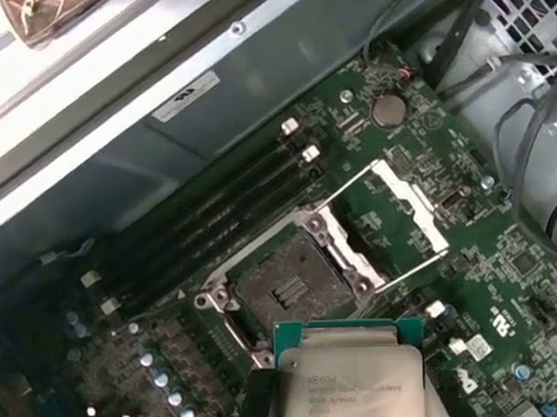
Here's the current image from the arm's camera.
**Tell me the distance from the camera to pixel column 67, row 161. Report lengths in mm. Reply in plain English.**
The camera sees pixel column 67, row 161 at a depth of 181 mm.

**Tell me the distance from the camera to pixel column 339, row 177. Report lengths in mm. Reply in plain English.**
The camera sees pixel column 339, row 177 at a depth of 321 mm.

**Tell me the distance from the camera to pixel column 472, row 249. Report lengths in mm. Reply in plain English.**
The camera sees pixel column 472, row 249 at a depth of 311 mm.

**Tell me the distance from the camera to pixel column 156, row 179. Report lengths in mm. Reply in plain English.**
The camera sees pixel column 156, row 179 at a depth of 294 mm.

**Tell me the distance from the camera to pixel column 523, row 319. Report lengths in mm. Reply in plain English.**
The camera sees pixel column 523, row 319 at a depth of 306 mm.

**Tell me the distance from the camera to pixel column 23, row 318. Report lengths in mm. Reply in plain English.**
The camera sees pixel column 23, row 318 at a depth of 337 mm.

